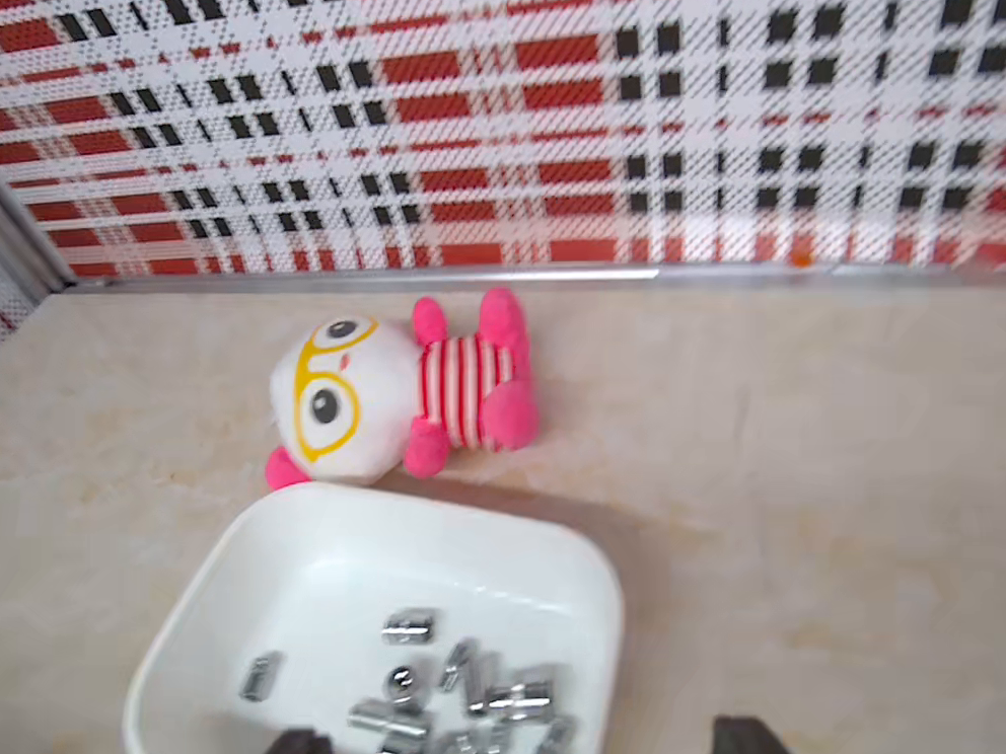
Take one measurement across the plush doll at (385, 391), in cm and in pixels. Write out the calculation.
Actual span ≈ 18.1 cm
Edges: (273, 406), (530, 373)
Span in pixels = √((530 − 273)² + (406 − 373)²) = 259 px
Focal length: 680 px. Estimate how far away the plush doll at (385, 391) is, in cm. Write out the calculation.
Distance from the camera = focal length × actual span ÷ span in pixels = 680 × 18.1 ÷ 259 = 47.5 cm
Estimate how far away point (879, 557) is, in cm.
39.8
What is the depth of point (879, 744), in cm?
33.6
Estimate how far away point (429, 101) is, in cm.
58.9
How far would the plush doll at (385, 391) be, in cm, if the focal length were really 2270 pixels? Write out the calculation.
Distance from the camera = focal length × actual span ÷ span in pixels = 2270 × 18.1 ÷ 259 = 158.6 cm
